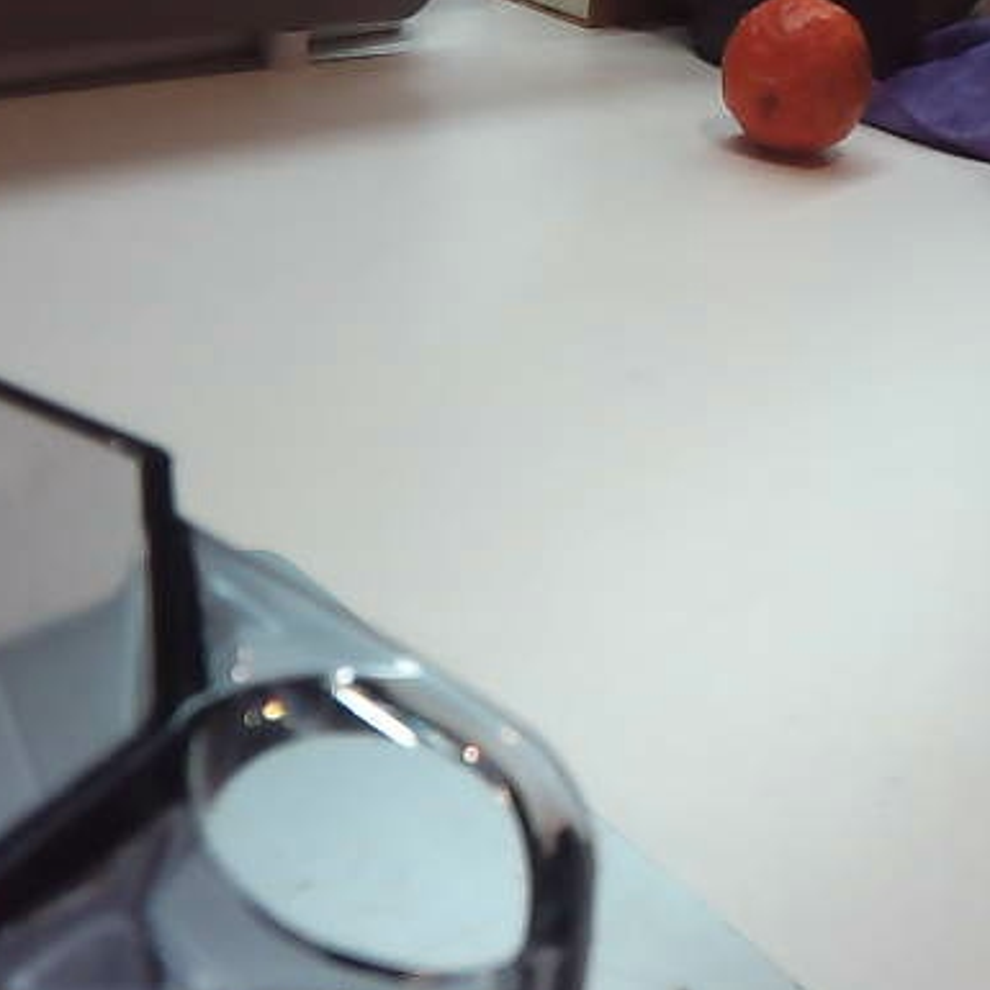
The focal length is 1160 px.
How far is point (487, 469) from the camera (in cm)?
33.1
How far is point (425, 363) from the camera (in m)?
0.38
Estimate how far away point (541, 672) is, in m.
0.27
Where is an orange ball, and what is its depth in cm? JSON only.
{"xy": [795, 70], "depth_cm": 57.9}
